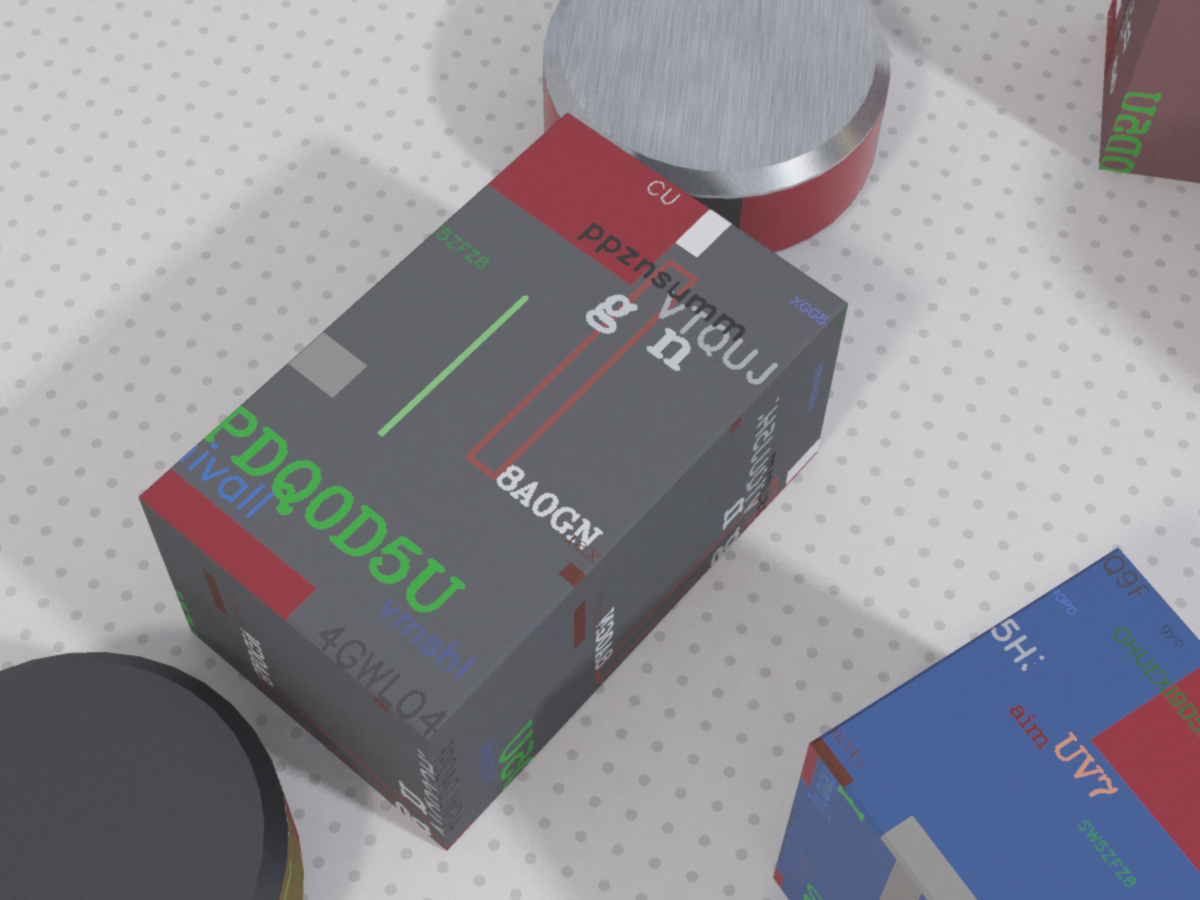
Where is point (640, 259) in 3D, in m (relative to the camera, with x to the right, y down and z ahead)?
(0.008, -0.040, 0.417)

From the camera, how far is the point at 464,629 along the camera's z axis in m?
0.374

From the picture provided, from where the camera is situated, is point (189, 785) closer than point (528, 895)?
Yes

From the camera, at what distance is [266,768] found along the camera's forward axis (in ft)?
1.290

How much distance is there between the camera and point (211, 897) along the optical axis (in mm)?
377

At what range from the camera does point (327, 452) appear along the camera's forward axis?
39.3 centimetres

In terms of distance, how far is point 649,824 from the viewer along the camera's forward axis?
0.422m

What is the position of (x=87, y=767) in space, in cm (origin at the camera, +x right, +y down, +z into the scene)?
(-10.0, 6.2, 39.0)

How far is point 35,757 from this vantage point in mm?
391

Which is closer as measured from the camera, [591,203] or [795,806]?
[795,806]

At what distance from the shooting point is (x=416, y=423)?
39.7cm

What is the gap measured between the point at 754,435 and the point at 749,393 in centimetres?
1.7

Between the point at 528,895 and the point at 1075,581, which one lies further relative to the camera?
the point at 528,895

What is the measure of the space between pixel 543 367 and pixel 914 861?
4.95 inches

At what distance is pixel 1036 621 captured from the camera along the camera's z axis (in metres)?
0.362

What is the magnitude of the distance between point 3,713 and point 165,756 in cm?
3.4

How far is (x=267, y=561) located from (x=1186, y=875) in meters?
0.176
